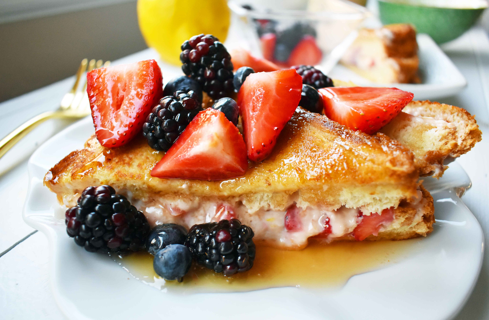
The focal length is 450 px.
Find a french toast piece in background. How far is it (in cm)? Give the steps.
Pixel: (434, 134)
Edge pixels: (382, 128), (479, 139)
Apparent span = √((479 − 382)² + (139 − 128)²) = 98 px
Real span ≈ 3.5 cm
Depth = focal length × real span ÷ apparent span = 450 × 3.5 ÷ 98 = 16.1 cm
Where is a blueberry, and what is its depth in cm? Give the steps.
Pixel: (165, 237)
Edge pixels: (146, 244), (186, 229)
Apparent span = √((186 − 146)² + (244 − 229)²) = 43 px
Real span ≈ 1.4 cm
Depth = focal length × real span ÷ apparent span = 450 × 1.4 ÷ 43 = 14.7 cm
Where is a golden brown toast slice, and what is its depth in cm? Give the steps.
Pixel: (270, 184)
Edge pixels: (44, 181), (429, 196)
Apparent span = √((429 − 44)² + (196 − 181)²) = 385 px
Real span ≈ 13.3 cm
Depth = focal length × real span ÷ apparent span = 450 × 13.3 ÷ 385 = 15.5 cm
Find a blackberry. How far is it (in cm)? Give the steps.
Pixel: (106, 222)
Edge pixels: (68, 209), (147, 235)
Apparent span = √((147 − 68)² + (235 − 209)²) = 83 px
Real span ≈ 2.6 cm
Depth = focal length × real span ÷ apparent span = 450 × 2.6 ÷ 83 = 14.1 cm
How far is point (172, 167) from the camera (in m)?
0.149
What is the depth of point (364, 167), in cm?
14.4
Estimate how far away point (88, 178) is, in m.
0.157
